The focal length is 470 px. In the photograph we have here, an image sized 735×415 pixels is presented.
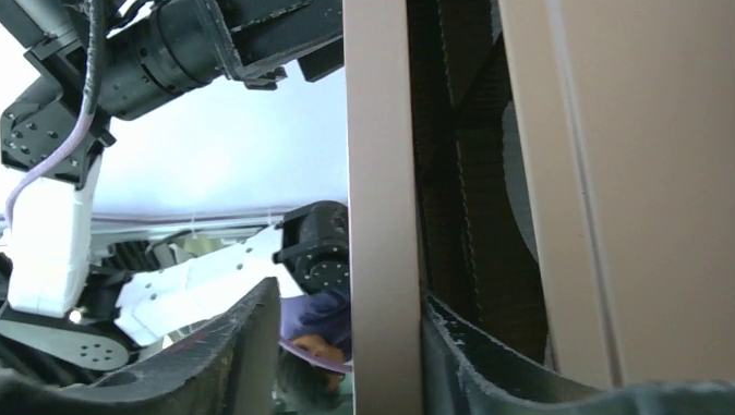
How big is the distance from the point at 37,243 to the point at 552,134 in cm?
45.3

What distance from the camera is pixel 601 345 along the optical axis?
92mm

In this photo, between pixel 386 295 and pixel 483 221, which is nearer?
pixel 386 295

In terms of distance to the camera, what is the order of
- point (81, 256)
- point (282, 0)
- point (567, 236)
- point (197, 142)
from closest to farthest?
point (567, 236), point (282, 0), point (81, 256), point (197, 142)

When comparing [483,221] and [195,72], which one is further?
[195,72]

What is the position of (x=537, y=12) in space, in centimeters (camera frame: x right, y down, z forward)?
(3.7, -4.3, 10.6)

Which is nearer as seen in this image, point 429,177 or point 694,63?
point 694,63

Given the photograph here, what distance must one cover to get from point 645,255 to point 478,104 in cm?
11.8

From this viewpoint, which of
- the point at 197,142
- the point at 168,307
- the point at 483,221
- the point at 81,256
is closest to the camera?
the point at 483,221

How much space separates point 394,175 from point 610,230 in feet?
0.15

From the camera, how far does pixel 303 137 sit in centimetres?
75.7

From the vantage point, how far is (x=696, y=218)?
9.8 centimetres

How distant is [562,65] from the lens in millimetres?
103

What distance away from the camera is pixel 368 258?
10.5 cm

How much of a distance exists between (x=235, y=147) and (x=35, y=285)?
1.244 ft

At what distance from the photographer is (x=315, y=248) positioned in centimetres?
43.7

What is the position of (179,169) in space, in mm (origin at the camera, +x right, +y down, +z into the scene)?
(-313, -63, 777)

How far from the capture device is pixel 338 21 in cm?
26.5

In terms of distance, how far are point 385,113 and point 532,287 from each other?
4.52 inches

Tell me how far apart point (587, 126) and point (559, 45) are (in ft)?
0.06

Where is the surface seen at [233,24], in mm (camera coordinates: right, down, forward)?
(-75, -103, 264)

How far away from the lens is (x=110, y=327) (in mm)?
477

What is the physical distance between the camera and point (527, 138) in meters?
0.10
